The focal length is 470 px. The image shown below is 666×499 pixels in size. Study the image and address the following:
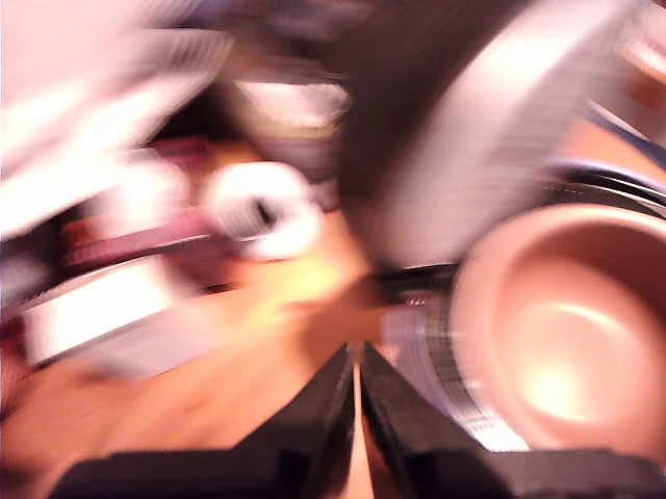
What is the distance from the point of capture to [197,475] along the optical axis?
0.180 feet

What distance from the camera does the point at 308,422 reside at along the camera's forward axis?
88 millimetres

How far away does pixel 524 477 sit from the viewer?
0.173 ft

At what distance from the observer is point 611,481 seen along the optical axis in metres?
0.051

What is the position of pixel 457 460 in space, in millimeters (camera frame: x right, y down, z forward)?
(14, 25, 56)

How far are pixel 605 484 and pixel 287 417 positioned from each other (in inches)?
2.19

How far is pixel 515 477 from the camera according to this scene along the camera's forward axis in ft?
0.173

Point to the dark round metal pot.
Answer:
[562, 334]

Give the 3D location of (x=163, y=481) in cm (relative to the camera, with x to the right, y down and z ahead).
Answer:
(-2.0, 2.7, 5.4)

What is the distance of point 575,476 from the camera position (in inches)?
2.07

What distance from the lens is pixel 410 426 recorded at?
86mm

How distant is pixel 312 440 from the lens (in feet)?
0.269
